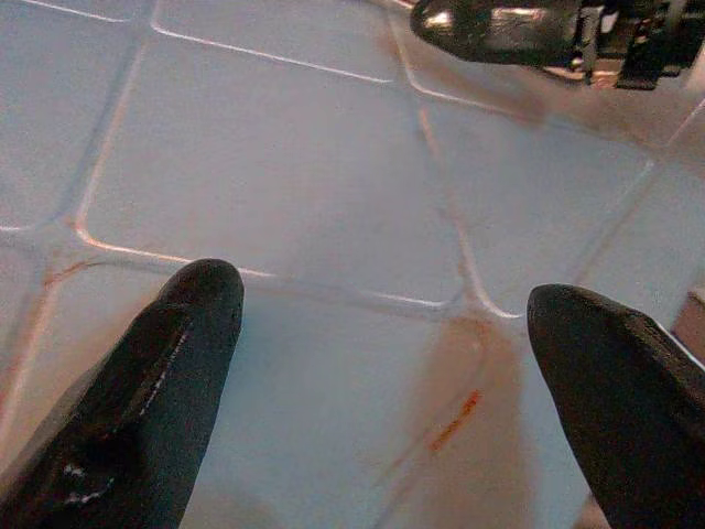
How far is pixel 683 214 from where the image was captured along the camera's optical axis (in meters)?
0.179

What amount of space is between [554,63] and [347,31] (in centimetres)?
9.6

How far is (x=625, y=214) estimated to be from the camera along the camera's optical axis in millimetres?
170

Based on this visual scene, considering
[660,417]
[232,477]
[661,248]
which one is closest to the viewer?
[660,417]

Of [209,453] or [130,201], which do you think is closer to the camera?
[209,453]

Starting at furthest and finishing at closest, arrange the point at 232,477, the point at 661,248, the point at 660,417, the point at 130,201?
the point at 661,248, the point at 130,201, the point at 232,477, the point at 660,417

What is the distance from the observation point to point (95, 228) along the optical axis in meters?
0.117

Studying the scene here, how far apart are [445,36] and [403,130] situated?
0.142 feet

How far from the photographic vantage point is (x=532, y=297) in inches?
3.99

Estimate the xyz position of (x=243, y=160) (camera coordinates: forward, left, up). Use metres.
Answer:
(0.142, 0.035, 0.033)

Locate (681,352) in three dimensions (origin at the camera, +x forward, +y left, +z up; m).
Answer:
(0.069, -0.051, -0.014)

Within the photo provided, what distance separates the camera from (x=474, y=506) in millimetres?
97

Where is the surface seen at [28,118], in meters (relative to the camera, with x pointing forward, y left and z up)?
(0.135, 0.099, 0.044)

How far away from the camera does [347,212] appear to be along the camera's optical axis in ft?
0.454

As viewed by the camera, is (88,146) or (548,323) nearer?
(548,323)

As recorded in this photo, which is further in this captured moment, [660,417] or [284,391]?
[284,391]

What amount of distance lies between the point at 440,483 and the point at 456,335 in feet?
0.123

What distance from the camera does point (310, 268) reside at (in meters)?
0.123

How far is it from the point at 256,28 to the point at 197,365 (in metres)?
0.172

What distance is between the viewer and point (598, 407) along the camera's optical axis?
0.245 feet

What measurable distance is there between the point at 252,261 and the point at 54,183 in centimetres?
5.9

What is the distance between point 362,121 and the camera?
169mm

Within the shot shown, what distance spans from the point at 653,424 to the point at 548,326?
0.032 m
